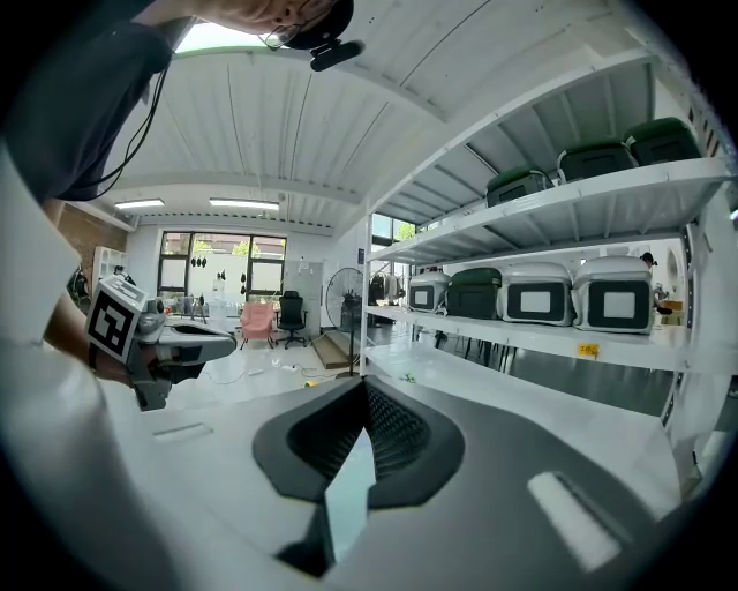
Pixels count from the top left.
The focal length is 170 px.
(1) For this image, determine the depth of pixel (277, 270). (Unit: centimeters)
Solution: It's about 407.5 cm away.
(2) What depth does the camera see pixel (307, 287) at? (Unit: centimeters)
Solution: I'd estimate 395.4 cm.
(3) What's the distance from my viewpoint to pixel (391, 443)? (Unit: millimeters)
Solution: I'd estimate 75 mm.
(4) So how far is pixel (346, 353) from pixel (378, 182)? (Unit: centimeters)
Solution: It's about 271.4 cm.
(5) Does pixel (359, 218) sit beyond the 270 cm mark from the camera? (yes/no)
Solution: yes
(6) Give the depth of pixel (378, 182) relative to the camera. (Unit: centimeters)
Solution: It's 238.1 cm away.
